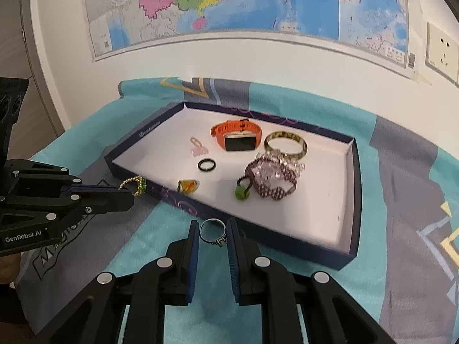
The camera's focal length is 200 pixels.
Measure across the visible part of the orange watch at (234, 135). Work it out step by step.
Physical size ≈ 6.4 cm
Opposite edges: (215, 137), (261, 133)
Size in pixels = sqrt((261 - 215)^2 + (137 - 133)^2) = 46 px
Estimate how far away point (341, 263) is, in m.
0.121
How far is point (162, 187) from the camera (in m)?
0.187
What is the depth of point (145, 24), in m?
0.369
